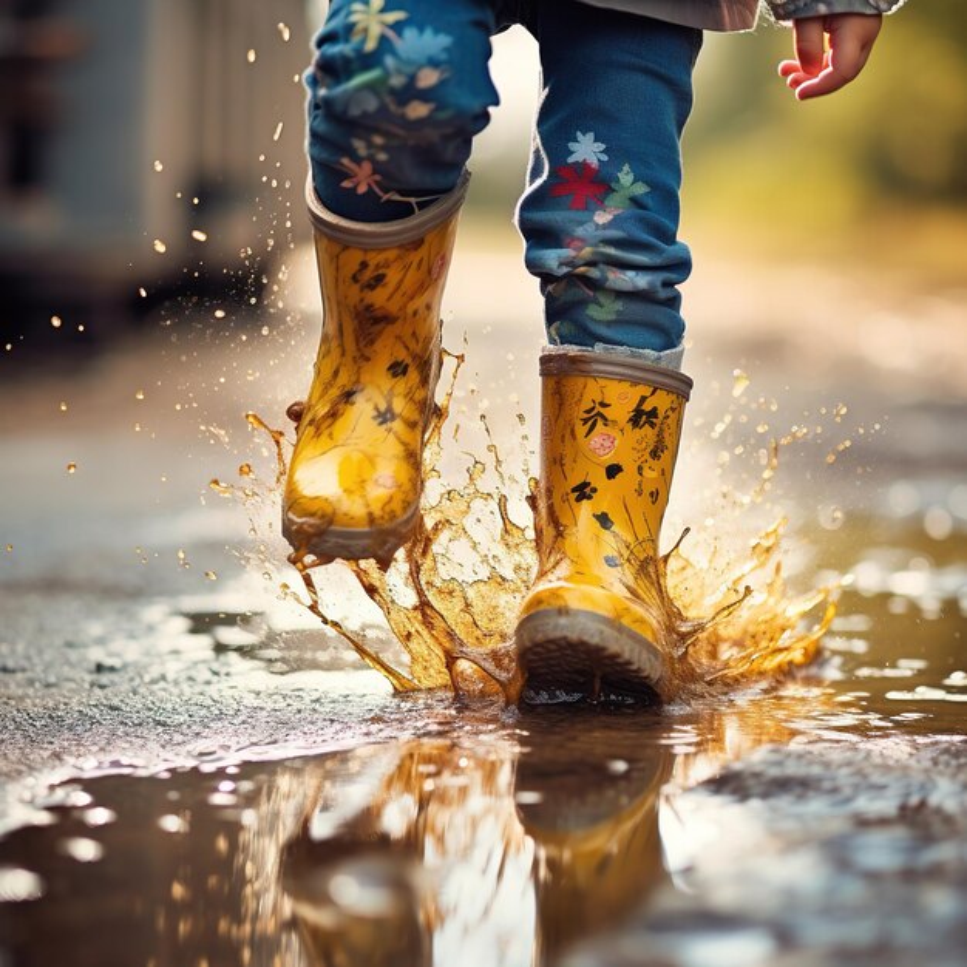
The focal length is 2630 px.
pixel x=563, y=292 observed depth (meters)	1.55
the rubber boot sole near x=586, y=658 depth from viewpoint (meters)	1.45
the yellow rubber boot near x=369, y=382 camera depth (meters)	1.53
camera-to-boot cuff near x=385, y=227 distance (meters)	1.51
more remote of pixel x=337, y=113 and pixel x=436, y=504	pixel x=436, y=504
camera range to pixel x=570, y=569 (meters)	1.49
